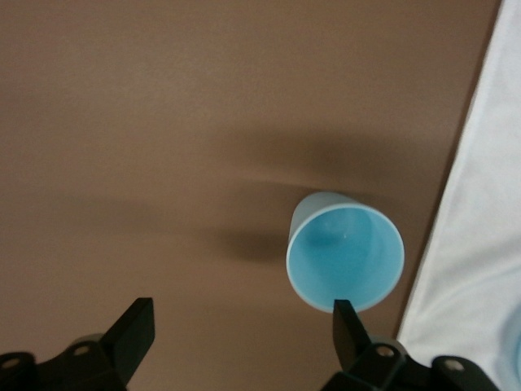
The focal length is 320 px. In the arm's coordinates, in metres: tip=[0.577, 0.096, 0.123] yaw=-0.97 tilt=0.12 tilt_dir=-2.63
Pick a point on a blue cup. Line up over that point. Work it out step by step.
Blue cup: pixel (344, 254)
Spot straight below the gripper: (253, 238)
Error right in the picture ≈ 0.081 m
Error up in the picture ≈ -0.013 m
Picture right, in the arm's axes = (cos(yaw), sin(yaw)) = (cos(-0.97), sin(-0.97)) = (0.565, -0.825)
Picture up, in the arm's axes = (-sin(yaw), cos(yaw)) = (0.825, 0.565)
Move = error right × picture right + error up × picture up = 0.081 × (0.565, -0.825) + (-0.013) × (0.825, 0.565) = (0.035, -0.074) m
New position = tip + move = (0.577, 0.096) + (0.035, -0.074) = (0.612, 0.022) m
Length of the move = √(0.035² + (-0.074)²) = 0.082 m
Lined up already (within 0.02 m)? 0.082 ≥ 0.02, so no
